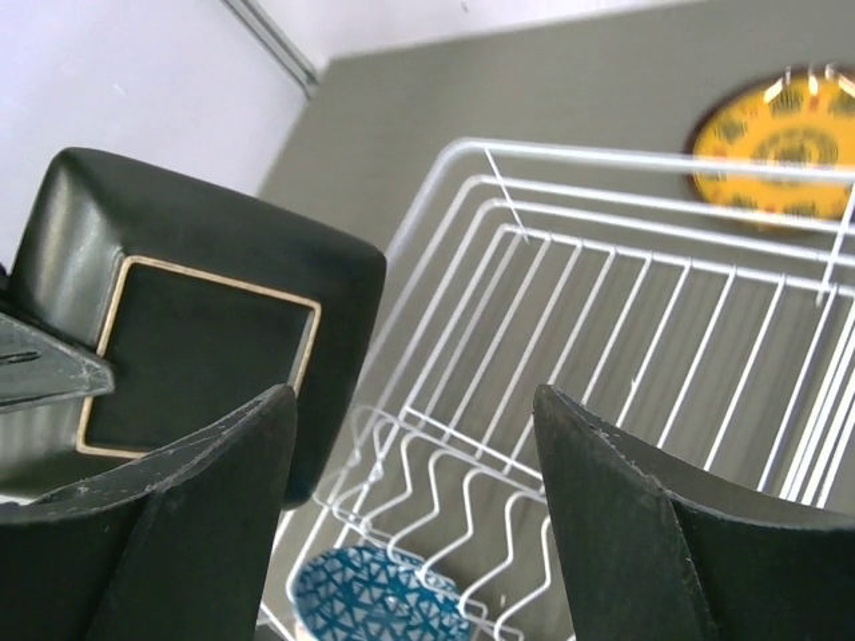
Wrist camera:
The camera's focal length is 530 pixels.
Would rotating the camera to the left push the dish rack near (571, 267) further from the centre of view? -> yes
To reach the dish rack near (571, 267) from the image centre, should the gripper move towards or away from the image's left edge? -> away from
